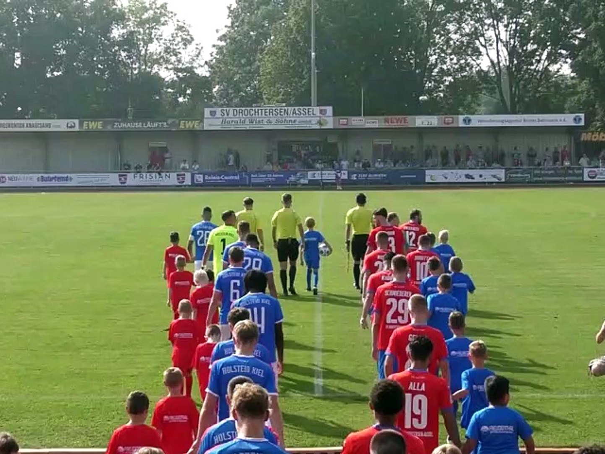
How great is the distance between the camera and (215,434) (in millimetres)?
6094

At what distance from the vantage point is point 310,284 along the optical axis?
20.2 m

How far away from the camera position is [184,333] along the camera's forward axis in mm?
10362

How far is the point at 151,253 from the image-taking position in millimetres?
25860

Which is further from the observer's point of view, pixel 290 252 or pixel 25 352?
pixel 290 252

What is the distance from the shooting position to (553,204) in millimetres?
42662

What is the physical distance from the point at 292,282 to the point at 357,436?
541 inches

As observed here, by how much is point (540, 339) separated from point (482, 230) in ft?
53.7

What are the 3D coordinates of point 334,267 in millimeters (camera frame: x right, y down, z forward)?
(809, 1032, 23855)

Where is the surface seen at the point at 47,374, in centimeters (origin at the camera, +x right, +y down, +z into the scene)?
(-342, 198, 1262)

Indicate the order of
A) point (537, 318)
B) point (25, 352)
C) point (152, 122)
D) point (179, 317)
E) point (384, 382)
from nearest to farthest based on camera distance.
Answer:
1. point (384, 382)
2. point (179, 317)
3. point (25, 352)
4. point (537, 318)
5. point (152, 122)

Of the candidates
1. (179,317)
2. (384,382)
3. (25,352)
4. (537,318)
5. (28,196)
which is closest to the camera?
(384,382)

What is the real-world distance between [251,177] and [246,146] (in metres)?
7.06

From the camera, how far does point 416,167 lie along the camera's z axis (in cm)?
6264

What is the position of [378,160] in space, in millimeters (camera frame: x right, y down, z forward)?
(5443, -4757, 67716)

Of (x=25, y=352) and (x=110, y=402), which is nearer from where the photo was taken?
(x=110, y=402)

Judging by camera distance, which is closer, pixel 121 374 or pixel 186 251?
pixel 121 374

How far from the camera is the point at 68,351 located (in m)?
14.1

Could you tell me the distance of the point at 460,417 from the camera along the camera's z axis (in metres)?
10.1

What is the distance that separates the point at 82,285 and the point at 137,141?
163 feet

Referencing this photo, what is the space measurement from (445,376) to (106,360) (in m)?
6.50

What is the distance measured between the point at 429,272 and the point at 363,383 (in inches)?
76.3

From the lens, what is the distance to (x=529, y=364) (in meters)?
13.2
